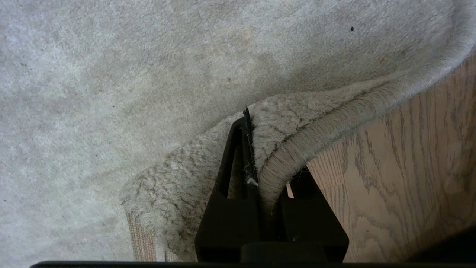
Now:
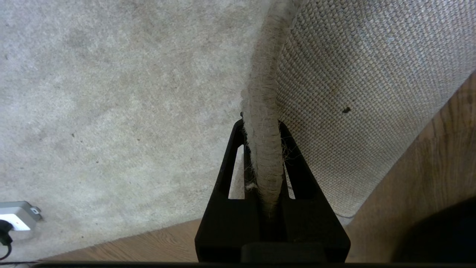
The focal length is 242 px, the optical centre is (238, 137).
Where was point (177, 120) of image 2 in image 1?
[25, 185]
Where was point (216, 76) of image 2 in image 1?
[49, 151]
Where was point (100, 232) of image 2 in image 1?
out of view
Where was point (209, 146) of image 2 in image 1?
[63, 206]
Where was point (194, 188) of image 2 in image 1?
[62, 242]
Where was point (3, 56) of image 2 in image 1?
out of view
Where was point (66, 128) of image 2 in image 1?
out of view
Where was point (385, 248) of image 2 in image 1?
out of view
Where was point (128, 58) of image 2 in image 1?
out of view
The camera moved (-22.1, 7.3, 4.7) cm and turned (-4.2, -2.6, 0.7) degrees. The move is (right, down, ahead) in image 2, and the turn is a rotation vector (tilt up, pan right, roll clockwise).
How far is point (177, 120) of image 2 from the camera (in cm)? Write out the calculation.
Same point in image 1: (25, 185)
Lens distortion: small
Without the rotation = (25, 185) rotated by (4.2, 2.6, -0.7) degrees = (47, 168)
Disparity in x = 47 − 177 = -130 px
Pixels from centre = 47 − 238 = -191 px
Depth = (focal length × move right − pixels from centre × move ahead) ÷ disparity = (242 × (-22.1) − (-191) × 4.7) ÷ (-130) = (-5348.2 − (-897.7)) ÷ (-130) = -4450.5 ÷ (-130) = 34.2 cm
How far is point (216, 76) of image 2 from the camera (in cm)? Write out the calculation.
Same point in image 1: (49, 151)
Lens distortion: small
Without the rotation = (49, 151) rotated by (4.2, 2.6, -0.7) degrees = (66, 135)
Disparity in x = 66 − 216 = -150 px
Pixels from centre = 66 − 238 = -172 px
Depth = (focal length × move right − pixels from centre × move ahead) ÷ disparity = (242 × (-22.1) − (-172) × 4.7) ÷ (-150) = (-5348.2 − (-808.4)) ÷ (-150) = -4539.8 ÷ (-150) = 30.3 cm
